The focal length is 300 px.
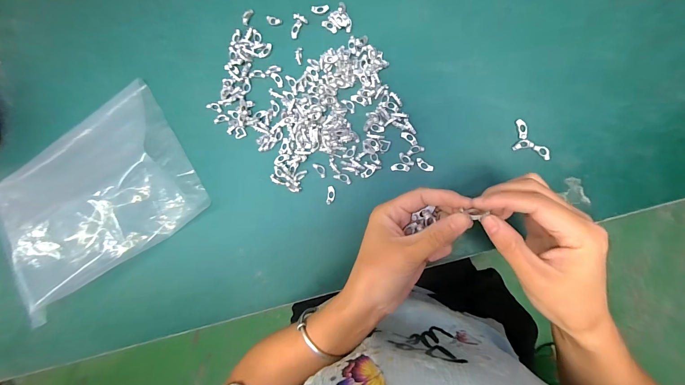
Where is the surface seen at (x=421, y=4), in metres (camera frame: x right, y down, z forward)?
(0.092, -0.219, 0.345)

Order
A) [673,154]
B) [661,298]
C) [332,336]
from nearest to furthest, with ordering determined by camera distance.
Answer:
[332,336] < [673,154] < [661,298]

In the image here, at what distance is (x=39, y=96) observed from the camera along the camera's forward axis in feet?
1.47

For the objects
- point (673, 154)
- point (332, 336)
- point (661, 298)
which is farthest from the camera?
point (661, 298)

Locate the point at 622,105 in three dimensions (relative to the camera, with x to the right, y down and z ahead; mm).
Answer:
(295, -91, 312)

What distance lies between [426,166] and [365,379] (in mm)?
222

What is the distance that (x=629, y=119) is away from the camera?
1.016 ft

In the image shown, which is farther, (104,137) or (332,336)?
(104,137)

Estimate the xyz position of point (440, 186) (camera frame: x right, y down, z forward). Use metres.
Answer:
(0.113, -0.007, 0.340)

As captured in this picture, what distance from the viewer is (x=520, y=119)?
12.73 inches

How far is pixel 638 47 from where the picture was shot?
1.017ft

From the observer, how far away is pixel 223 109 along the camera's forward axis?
1.261 feet

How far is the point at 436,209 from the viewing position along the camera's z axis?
0.837 ft

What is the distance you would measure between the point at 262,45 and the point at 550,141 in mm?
353

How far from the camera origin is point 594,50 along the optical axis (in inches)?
12.39

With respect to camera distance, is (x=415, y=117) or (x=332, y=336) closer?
(x=332, y=336)

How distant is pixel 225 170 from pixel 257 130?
6.6cm

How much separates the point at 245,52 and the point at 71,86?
291mm

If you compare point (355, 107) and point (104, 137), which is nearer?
point (355, 107)

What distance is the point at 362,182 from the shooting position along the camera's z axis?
35.6 cm

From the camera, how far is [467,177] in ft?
1.09

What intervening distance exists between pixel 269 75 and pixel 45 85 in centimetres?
36.0

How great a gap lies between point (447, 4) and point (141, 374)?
5.555 feet
